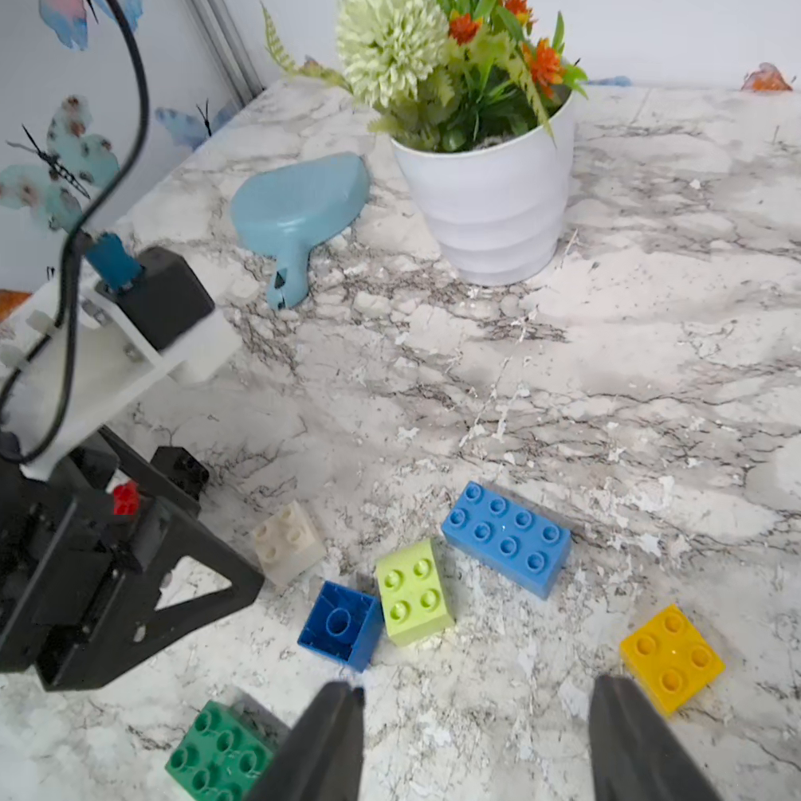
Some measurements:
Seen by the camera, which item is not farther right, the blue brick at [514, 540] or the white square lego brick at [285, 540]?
The white square lego brick
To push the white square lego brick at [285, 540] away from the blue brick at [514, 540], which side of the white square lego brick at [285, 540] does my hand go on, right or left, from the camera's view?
Right
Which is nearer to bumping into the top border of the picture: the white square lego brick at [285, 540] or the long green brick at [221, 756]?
The white square lego brick
